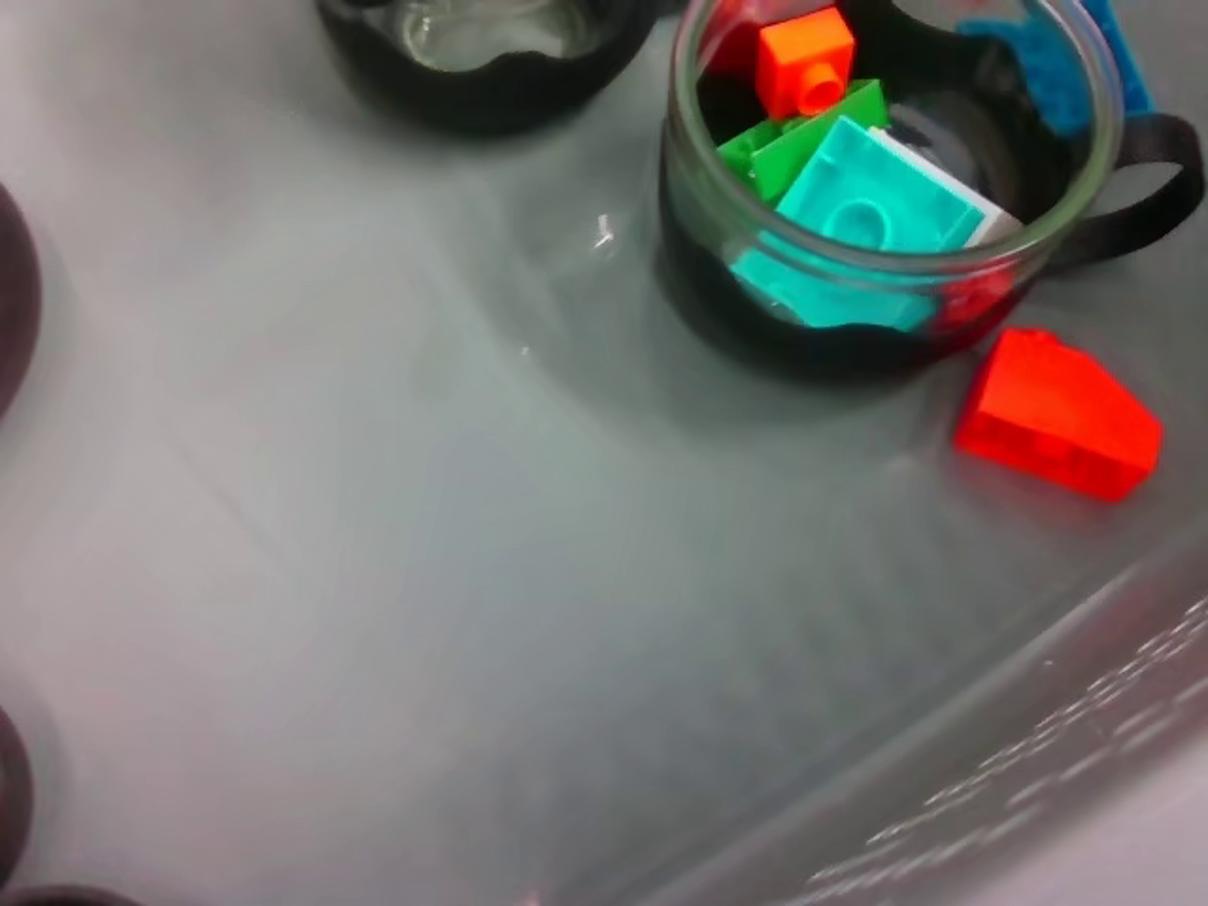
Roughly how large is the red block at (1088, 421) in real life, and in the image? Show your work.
True span ≈ 3.5 cm
Opposite edges: (976, 381), (1159, 447)
Span in the image = √((1159 − 976)² + (447 − 381)²) = 195 px
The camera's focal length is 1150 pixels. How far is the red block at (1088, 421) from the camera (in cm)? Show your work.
Distance from the camera = focal length × true span / span in the image = 1150 × 3.5 / 195 = 20.6 cm
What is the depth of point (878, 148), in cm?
21.0
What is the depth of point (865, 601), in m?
0.215
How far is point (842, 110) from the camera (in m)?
0.222
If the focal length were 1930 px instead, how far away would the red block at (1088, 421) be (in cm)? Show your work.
Distance from the camera = focal length × true span / span in the image = 1930 × 3.5 / 195 = 34.6 cm
